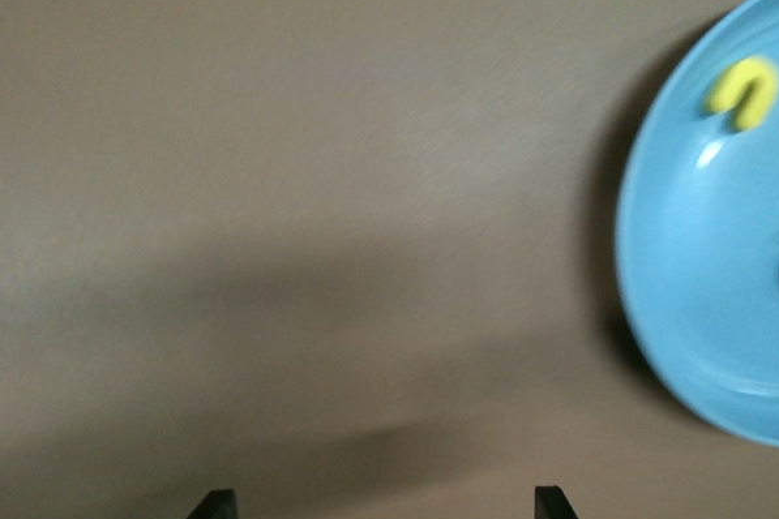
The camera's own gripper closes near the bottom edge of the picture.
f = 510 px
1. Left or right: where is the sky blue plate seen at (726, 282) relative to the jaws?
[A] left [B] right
B
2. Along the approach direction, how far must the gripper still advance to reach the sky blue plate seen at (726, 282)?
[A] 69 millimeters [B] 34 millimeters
A
